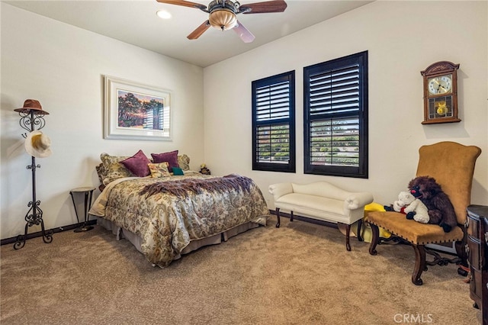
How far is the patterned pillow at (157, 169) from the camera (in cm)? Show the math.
Edge pixels: (147, 164), (170, 175)
Physical size: about 41.4 cm
Size in pixels = sqrt((170 - 147)^2 + (175 - 164)^2) = 25 px
Focal length: about 230 px
Distance from the camera = focal length * physical size / size in pixels = 230 * 41.4 / 25 = 380.9 cm
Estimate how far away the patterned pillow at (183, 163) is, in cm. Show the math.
Edge pixels: (184, 154), (184, 170)
Physical size: about 32.6 cm
Size in pixels = 170 - 154 = 16 px
Distance from the camera = focal length * physical size / size in pixels = 230 * 32.6 / 16 = 468.6 cm
